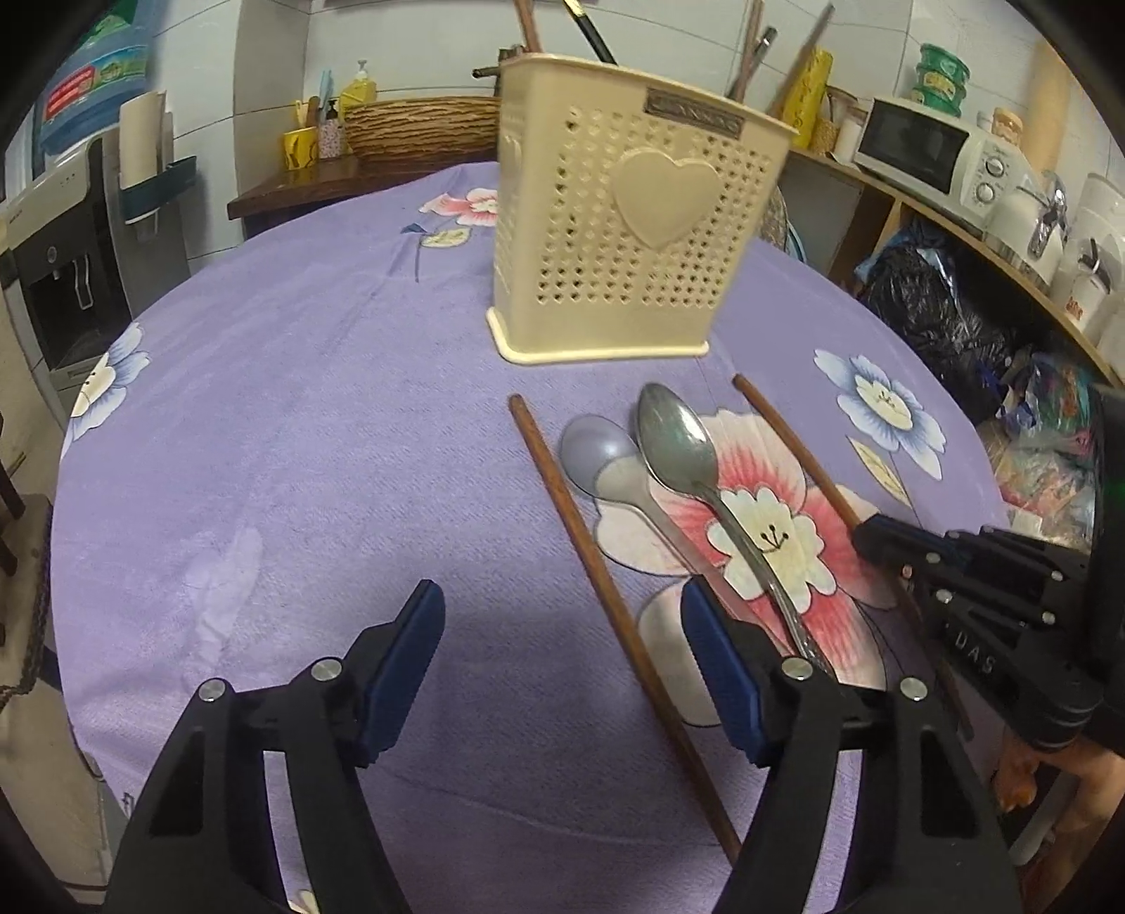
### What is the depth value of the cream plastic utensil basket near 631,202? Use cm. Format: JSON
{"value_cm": 16.4}

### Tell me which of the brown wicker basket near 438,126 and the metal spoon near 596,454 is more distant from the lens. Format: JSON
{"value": "brown wicker basket"}

